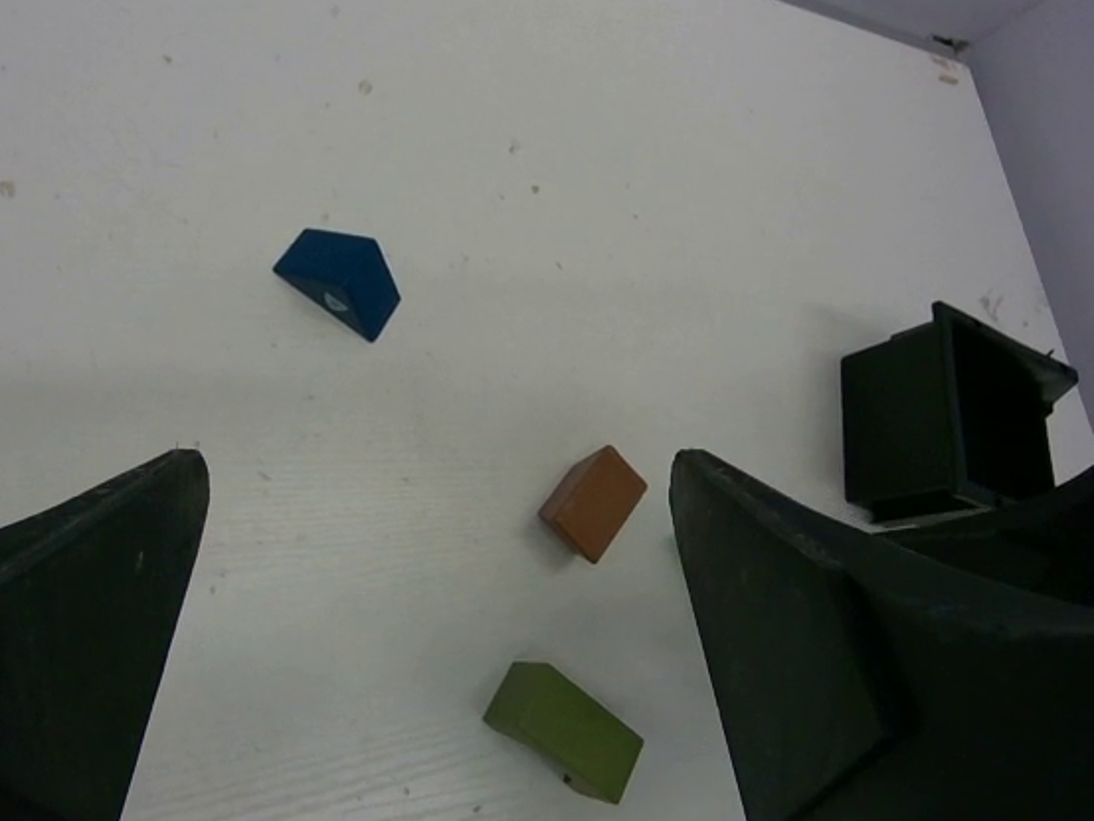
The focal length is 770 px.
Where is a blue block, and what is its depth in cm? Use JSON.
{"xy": [337, 281], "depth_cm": 33.8}
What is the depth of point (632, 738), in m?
0.330
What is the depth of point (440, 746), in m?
0.322
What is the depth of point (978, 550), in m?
0.302
